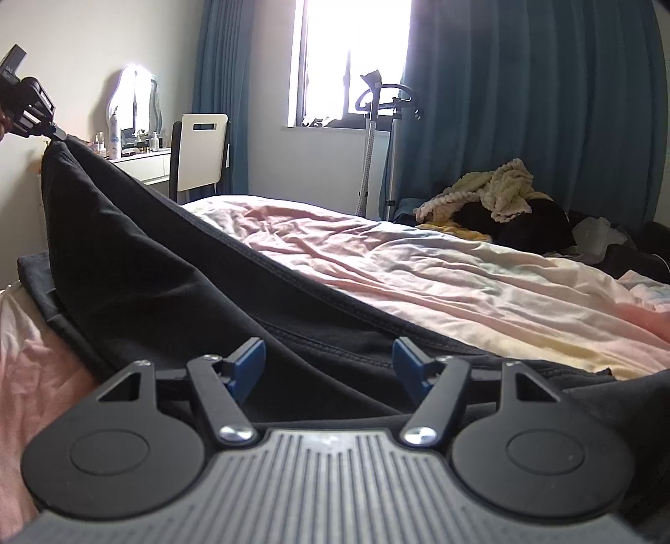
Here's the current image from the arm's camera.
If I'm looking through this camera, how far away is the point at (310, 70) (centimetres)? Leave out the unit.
169.1
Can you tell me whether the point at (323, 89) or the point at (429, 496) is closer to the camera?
point at (429, 496)
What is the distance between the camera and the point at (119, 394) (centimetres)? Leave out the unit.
6.7
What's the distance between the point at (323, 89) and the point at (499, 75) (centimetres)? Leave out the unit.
106.1
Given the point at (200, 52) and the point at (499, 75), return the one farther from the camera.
point at (200, 52)
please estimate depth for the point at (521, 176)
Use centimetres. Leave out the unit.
114.1
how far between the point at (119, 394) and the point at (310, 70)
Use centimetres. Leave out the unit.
208.1
